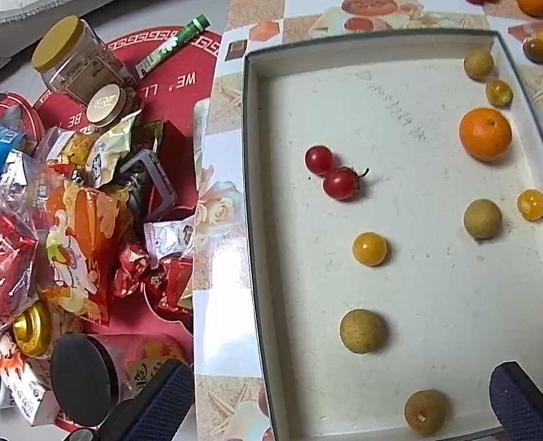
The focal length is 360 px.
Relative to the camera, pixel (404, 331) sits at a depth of 0.210 meters.
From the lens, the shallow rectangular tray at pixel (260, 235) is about 0.238 meters away.
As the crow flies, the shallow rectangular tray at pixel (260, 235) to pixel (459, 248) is 0.135 meters.
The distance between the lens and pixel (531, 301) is 0.192 meters.
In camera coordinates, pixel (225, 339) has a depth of 0.245 meters.
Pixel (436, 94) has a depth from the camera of 0.250 meters.
